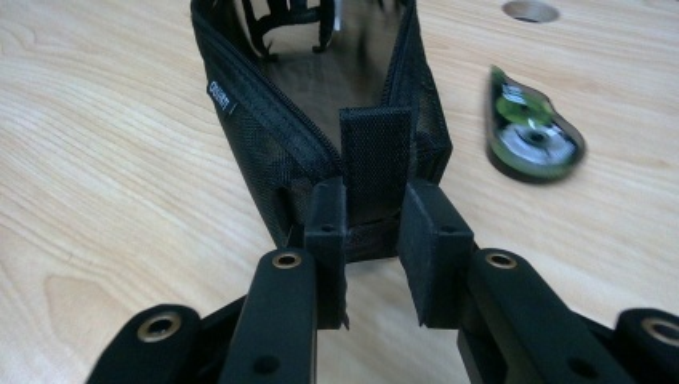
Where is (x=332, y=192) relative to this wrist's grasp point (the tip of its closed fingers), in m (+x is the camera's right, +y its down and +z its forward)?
(-0.011, -0.006, -0.022)

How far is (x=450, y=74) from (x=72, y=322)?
0.264 metres

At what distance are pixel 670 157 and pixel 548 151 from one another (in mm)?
80

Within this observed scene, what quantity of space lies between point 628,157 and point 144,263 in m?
0.264

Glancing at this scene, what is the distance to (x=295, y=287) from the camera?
64 mm

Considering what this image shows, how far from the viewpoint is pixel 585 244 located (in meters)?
0.163

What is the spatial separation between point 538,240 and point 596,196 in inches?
1.88

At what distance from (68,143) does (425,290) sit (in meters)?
0.241

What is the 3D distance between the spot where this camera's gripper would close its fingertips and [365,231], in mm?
9

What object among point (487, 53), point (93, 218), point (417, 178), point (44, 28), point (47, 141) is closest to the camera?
point (417, 178)

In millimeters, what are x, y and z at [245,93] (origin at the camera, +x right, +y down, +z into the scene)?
(-29, -30, 108)

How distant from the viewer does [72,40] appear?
30.3 centimetres

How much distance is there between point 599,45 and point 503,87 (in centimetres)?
12.9

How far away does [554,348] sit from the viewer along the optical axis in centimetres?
5.0

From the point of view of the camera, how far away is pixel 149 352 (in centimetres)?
5.2

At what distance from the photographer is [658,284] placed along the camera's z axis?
149 mm

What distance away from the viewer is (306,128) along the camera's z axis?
0.325 feet

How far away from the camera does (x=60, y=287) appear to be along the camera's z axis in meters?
0.155

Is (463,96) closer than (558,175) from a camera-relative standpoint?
No

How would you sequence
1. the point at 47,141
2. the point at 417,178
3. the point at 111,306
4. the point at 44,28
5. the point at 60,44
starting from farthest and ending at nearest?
1. the point at 44,28
2. the point at 60,44
3. the point at 47,141
4. the point at 111,306
5. the point at 417,178

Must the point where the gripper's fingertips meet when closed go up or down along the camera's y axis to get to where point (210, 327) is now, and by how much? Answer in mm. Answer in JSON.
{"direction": "down", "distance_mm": 19}

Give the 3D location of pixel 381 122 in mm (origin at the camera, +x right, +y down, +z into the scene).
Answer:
(11, -18, 90)

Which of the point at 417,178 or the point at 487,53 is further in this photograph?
the point at 487,53

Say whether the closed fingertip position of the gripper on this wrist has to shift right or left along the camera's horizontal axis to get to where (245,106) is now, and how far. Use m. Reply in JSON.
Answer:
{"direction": "left", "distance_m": 0.037}

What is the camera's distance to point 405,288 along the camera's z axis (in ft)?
0.495

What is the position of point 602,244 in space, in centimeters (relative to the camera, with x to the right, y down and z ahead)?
(12.4, 2.5, 16.2)

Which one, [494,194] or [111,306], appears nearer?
[111,306]
